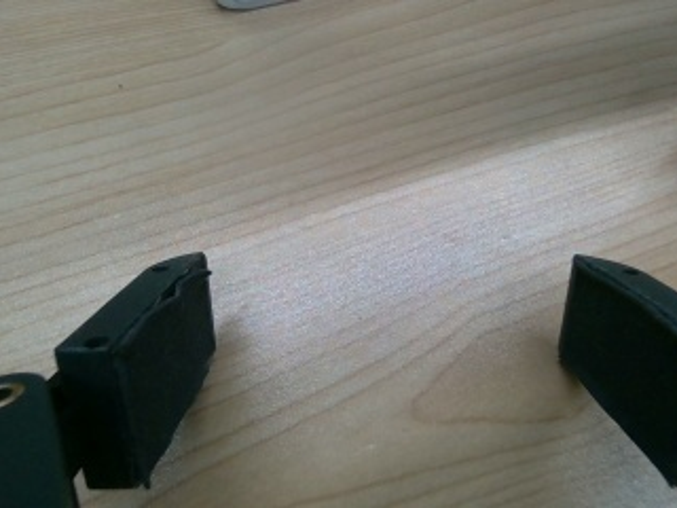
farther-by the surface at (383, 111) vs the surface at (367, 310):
1.2 inches.
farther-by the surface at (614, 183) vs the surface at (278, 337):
0.8 inches.
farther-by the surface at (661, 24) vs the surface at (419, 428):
2.5 inches.
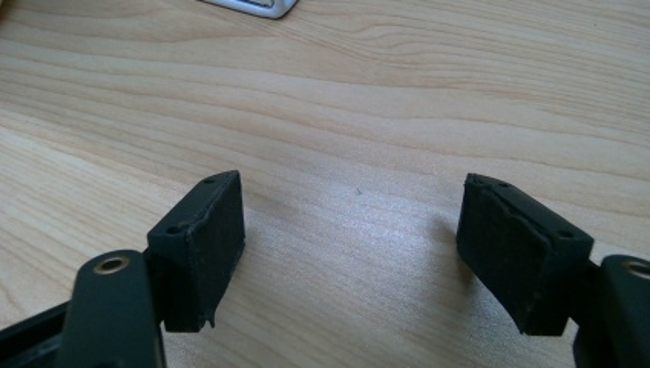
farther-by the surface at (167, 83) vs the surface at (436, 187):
0.9 inches.
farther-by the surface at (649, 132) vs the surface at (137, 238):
0.9 inches.
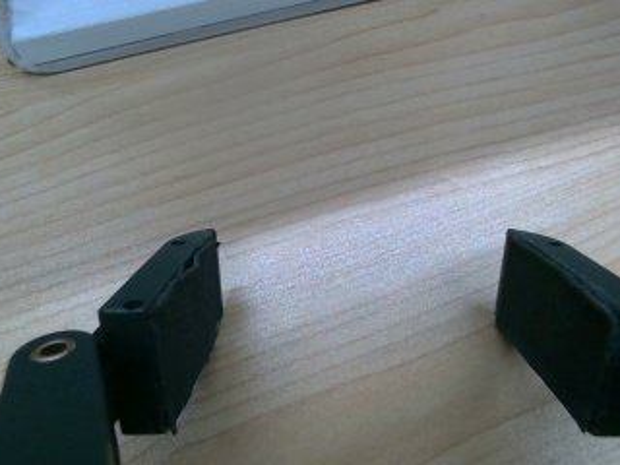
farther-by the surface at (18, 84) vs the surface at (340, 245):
1.3 inches.
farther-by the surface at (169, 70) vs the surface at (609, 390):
3.5 inches.
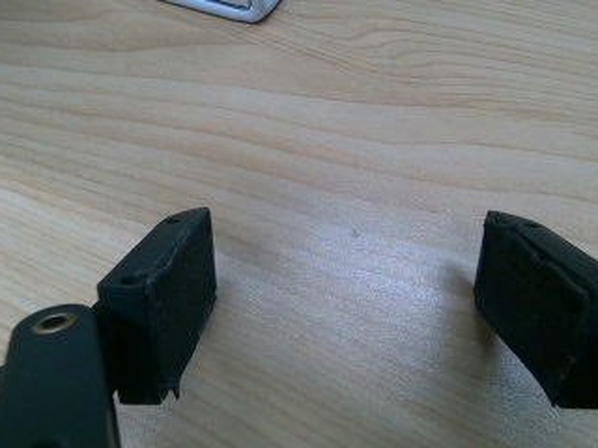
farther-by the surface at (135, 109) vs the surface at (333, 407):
1.8 inches.
